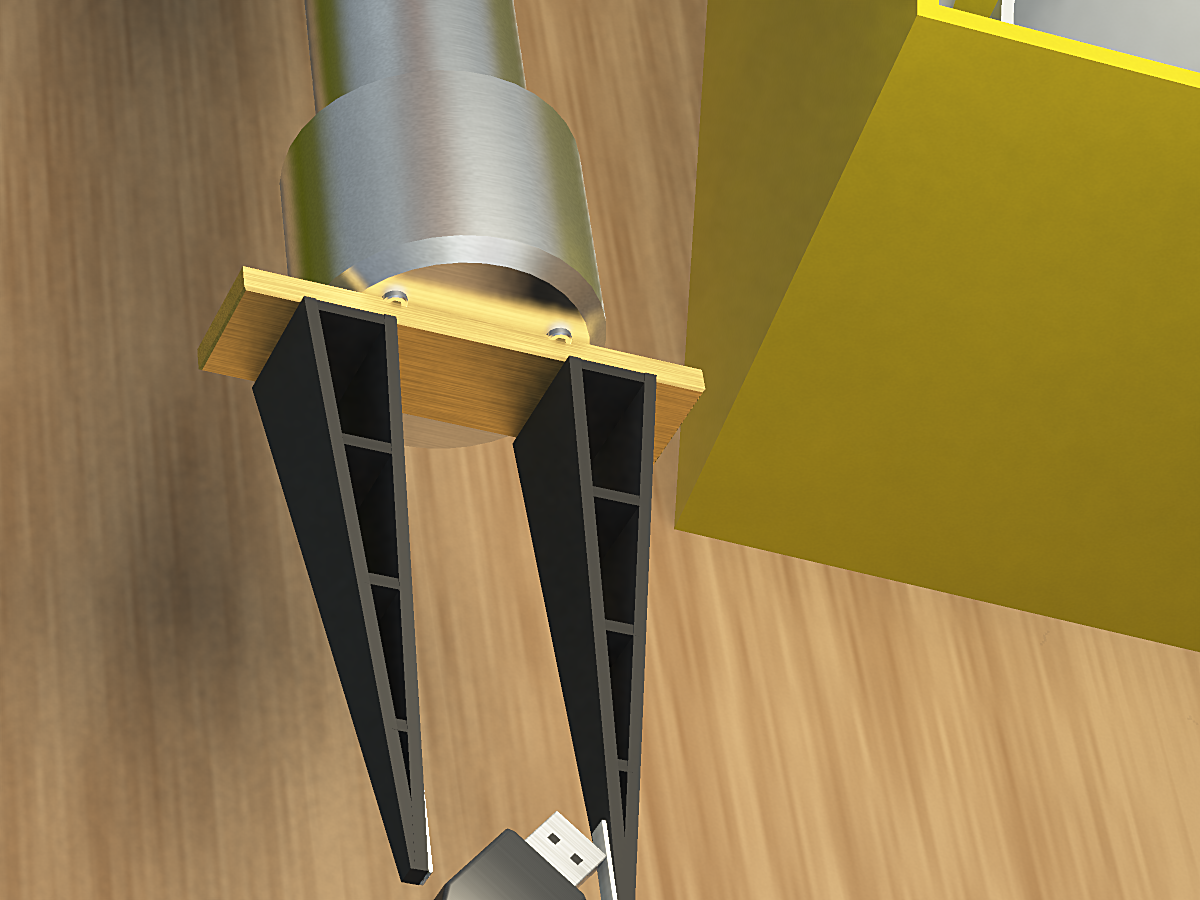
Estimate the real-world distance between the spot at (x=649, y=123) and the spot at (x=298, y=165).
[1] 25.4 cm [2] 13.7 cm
[1] 25.4 cm
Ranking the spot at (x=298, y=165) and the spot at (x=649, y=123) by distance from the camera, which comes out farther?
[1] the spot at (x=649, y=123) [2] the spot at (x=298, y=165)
[1] the spot at (x=649, y=123)
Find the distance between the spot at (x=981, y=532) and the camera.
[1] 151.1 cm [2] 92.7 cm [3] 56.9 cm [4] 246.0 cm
[2] 92.7 cm
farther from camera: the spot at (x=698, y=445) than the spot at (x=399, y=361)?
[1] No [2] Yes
[2] Yes
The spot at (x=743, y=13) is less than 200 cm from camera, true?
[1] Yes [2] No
[1] Yes
